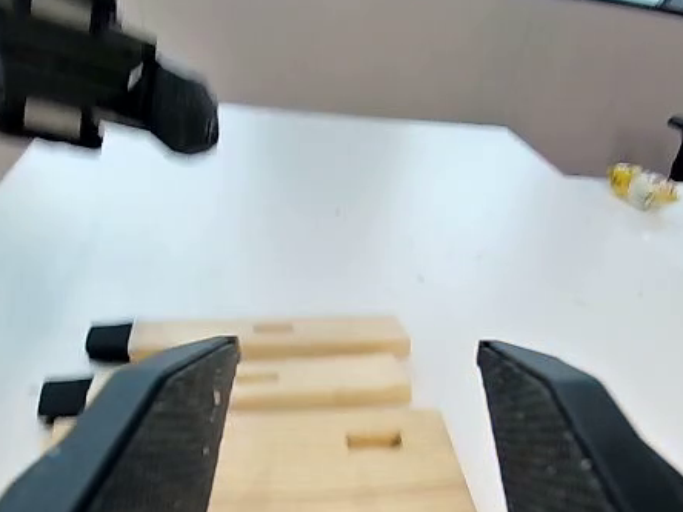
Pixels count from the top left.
In this image, the depth of the spot at pixel 357,457 is roughly 25.8cm.
The offset in depth of the spot at pixel 322,337 relative to the spot at pixel 566,382 is 27.8cm.
The spot at pixel 494,352 lies at a distance from the spot at pixel 322,337 of about 26.4cm.
Comparing how far the spot at pixel 56,308 and the spot at pixel 165,414 are from the camera, the farther is the spot at pixel 56,308.
The vector from the spot at pixel 566,382 to the spot at pixel 633,438 has a length of 1.3cm.
The camera depth at the spot at pixel 633,438 is 5.8cm.
The camera depth at the spot at pixel 494,352 is 9.1cm.
The estimated distance from the spot at pixel 357,457 to the spot at pixel 165,414 is 21.3cm.
